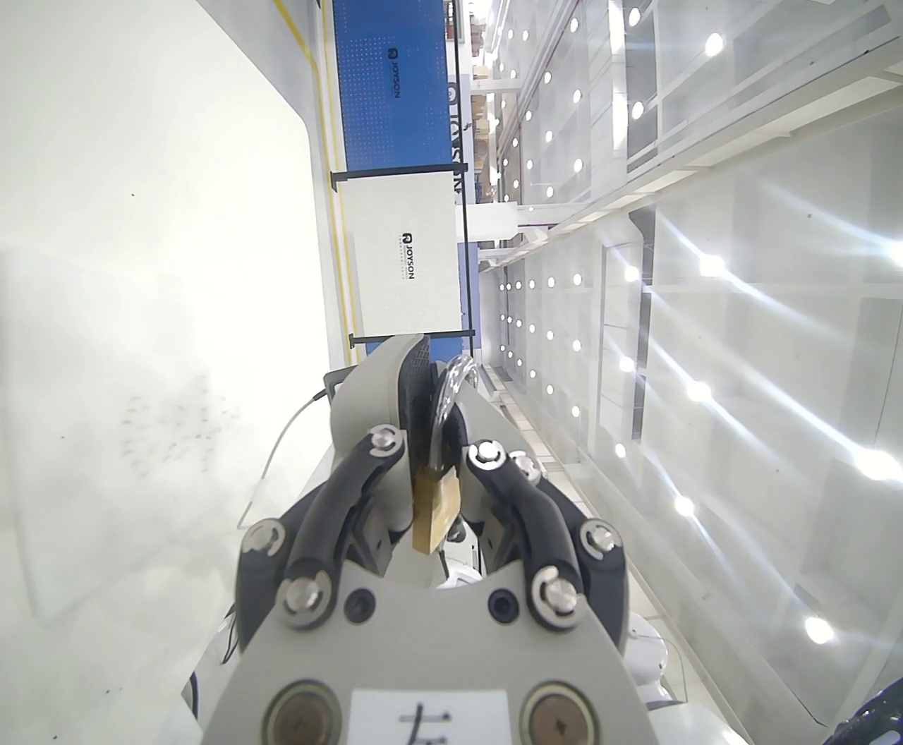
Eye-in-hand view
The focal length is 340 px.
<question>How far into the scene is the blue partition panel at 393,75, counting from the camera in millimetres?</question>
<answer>about 2544mm</answer>
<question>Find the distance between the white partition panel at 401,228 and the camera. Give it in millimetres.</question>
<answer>about 2891mm</answer>
